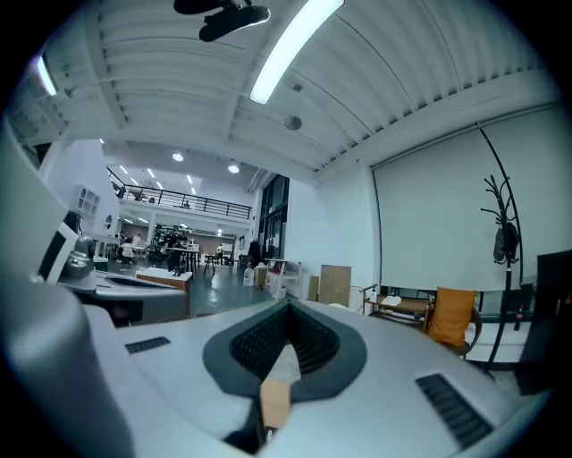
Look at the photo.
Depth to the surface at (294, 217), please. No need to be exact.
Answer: ~3.6m.
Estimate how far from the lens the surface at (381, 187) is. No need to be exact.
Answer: ~1.8m.
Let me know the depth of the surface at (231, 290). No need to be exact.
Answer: ~2.7m.
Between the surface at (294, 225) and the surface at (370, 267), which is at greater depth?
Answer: The surface at (294, 225).
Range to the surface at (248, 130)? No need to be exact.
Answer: ~1.8m.
